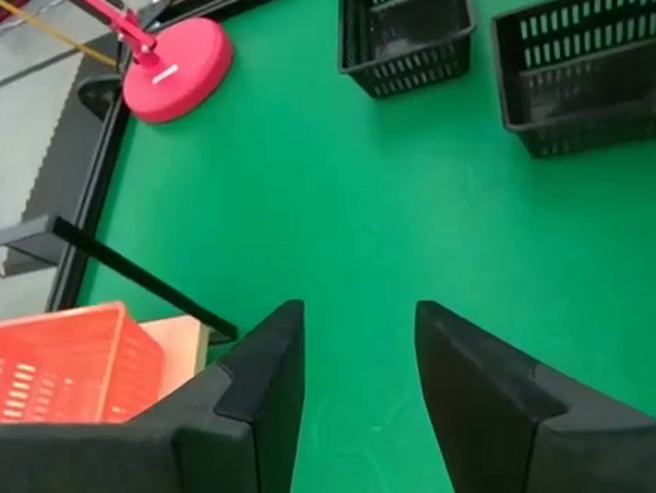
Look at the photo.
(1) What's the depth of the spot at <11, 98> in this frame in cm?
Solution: 274 cm.
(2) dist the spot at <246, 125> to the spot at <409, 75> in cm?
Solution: 18 cm.
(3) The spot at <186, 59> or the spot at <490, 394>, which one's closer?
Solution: The spot at <490, 394>.
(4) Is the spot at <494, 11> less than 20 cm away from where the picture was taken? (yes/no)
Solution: No.
